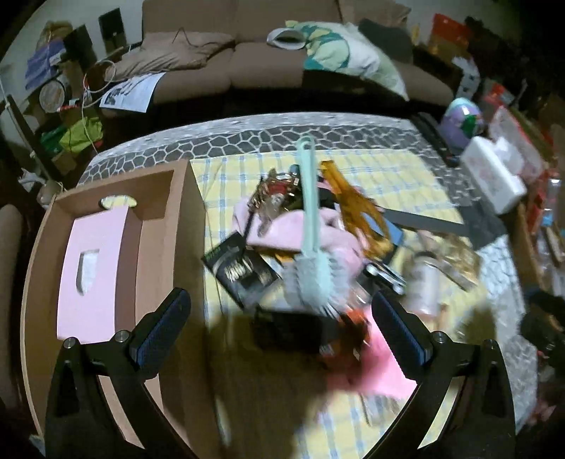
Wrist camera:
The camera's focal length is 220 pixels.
Looking through the camera, the surface at x=345, y=402 is about 6.4 inches away.
The z-distance from the camera to the mint brush at x=310, y=247 is 7.5 inches.
From where the picture was taken, the surface at x=344, y=334 is about 6.6 inches away.
Comparing the surface at x=390, y=85 and the surface at x=408, y=285, the more distant object is the surface at x=390, y=85.
The photo places the surface at x=200, y=347 at a depth of 6.6 inches.
